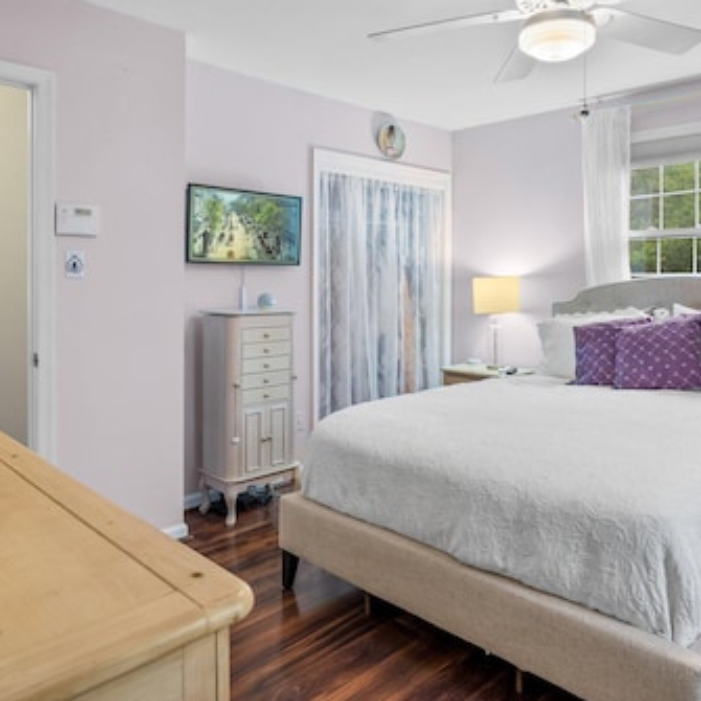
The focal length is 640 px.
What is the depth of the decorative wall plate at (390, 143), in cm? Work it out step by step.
Edge pixels: (390, 120), (390, 160)
True size ≈ 29.3 cm
Apparent size = 160 - 120 = 40 px
Distance = focal length · true size / apparent size = 640 · 29.3 / 40 = 468.8 cm
